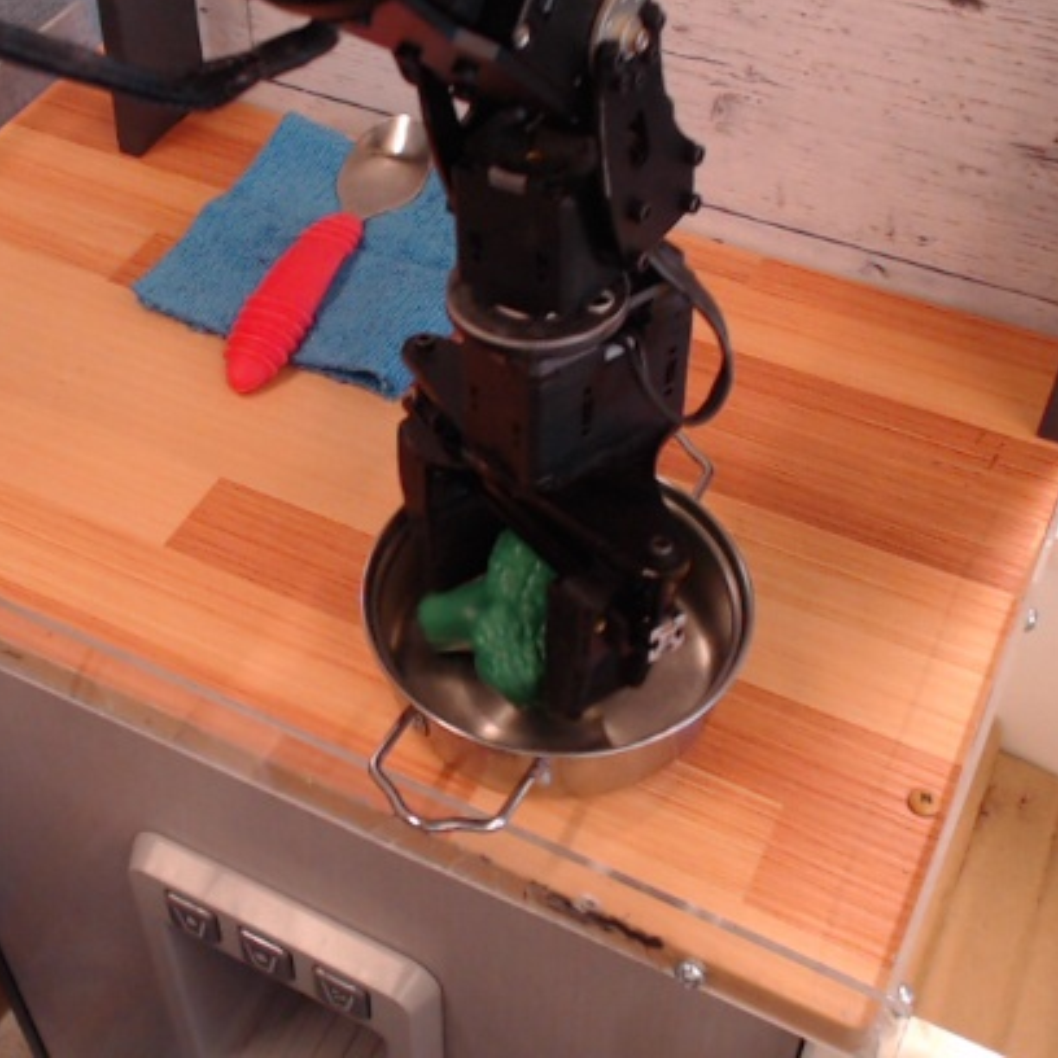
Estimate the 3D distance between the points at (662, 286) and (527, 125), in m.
0.047
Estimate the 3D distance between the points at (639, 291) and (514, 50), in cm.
9.7
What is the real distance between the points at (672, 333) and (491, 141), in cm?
6.5
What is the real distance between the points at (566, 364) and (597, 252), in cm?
2.6
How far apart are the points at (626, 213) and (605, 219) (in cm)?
0.4
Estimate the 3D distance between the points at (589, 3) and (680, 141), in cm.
6.2
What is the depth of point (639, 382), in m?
0.360
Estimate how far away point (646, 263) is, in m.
0.352
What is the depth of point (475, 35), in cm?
25.3
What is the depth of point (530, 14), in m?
0.258
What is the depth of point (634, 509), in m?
0.354
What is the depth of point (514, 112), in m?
0.332
